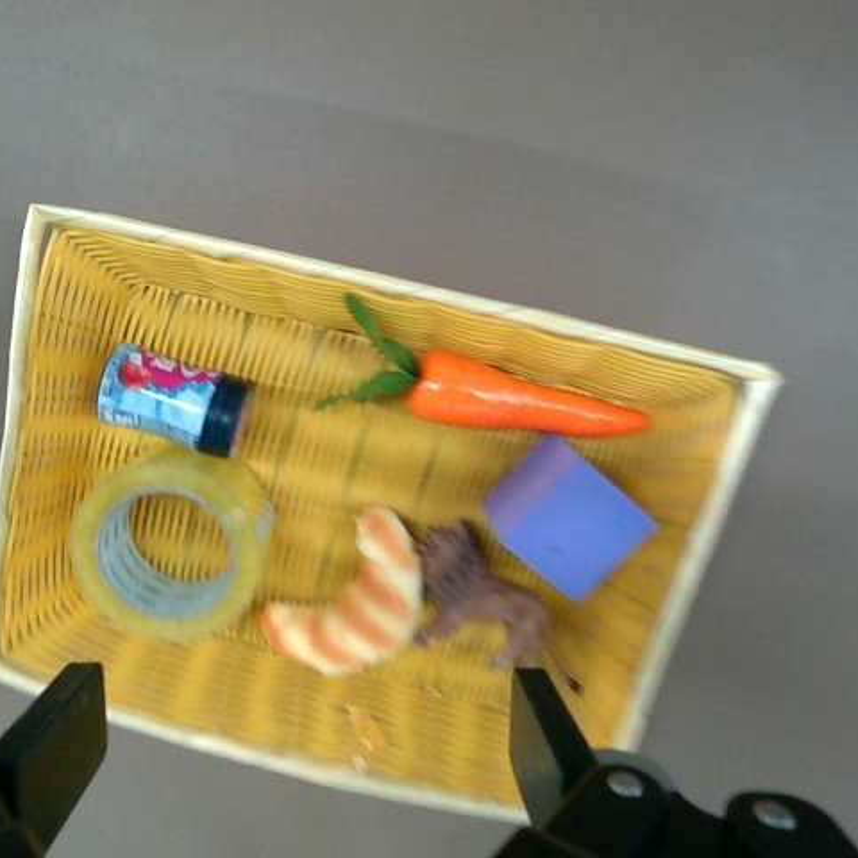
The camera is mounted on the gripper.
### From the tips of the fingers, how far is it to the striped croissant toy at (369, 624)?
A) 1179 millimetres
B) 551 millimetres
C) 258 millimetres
C)

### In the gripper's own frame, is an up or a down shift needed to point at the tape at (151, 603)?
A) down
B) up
A)

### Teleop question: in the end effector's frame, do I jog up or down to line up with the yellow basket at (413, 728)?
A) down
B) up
A)

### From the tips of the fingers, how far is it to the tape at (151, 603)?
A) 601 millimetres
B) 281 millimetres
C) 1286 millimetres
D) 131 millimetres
B)

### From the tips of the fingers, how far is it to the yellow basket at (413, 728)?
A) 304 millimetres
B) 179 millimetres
A)

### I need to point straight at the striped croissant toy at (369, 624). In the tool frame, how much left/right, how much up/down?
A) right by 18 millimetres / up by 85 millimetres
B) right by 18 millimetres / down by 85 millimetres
B)

